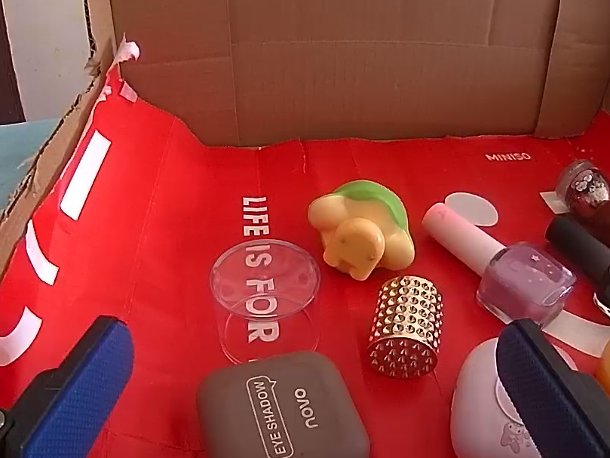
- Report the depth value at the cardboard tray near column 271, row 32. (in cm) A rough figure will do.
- 26 cm.
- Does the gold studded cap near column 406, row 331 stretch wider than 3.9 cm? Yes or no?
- No.
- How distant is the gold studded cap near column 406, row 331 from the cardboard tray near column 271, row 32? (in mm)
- 183 mm.
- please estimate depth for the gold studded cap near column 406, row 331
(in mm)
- 148 mm.
